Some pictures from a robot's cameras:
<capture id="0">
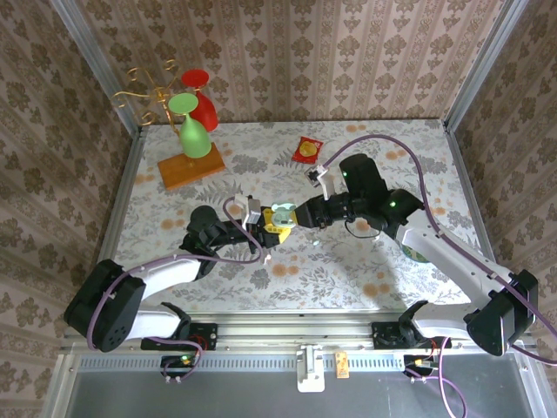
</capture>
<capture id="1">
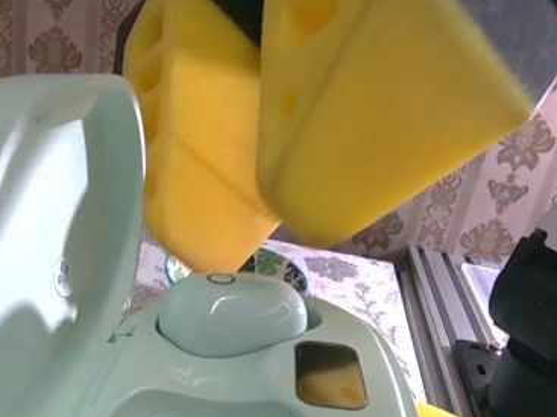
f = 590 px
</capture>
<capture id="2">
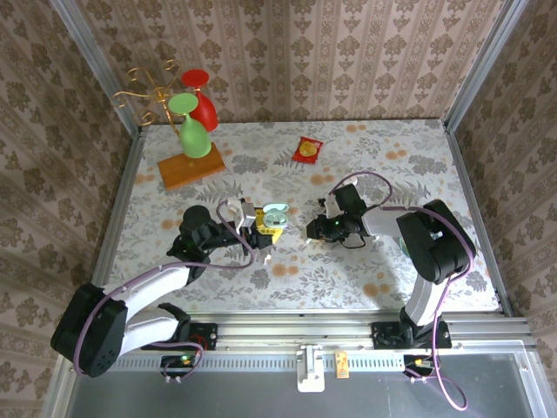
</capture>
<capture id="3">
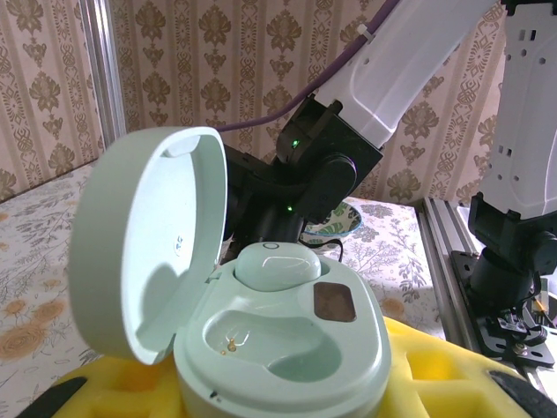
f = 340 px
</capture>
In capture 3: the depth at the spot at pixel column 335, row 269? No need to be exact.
3 inches
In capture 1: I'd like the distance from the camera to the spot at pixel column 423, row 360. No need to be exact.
21 inches
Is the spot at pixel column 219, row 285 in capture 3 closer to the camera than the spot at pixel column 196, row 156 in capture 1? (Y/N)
Y
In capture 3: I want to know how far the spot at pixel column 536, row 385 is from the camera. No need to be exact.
13 inches
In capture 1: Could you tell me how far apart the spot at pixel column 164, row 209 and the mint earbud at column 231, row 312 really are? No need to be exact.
1 inch
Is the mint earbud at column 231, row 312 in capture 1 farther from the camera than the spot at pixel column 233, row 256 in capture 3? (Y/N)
N
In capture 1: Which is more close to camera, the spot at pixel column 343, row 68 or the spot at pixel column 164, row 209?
the spot at pixel column 343, row 68
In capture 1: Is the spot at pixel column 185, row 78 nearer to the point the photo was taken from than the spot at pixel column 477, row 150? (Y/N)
N
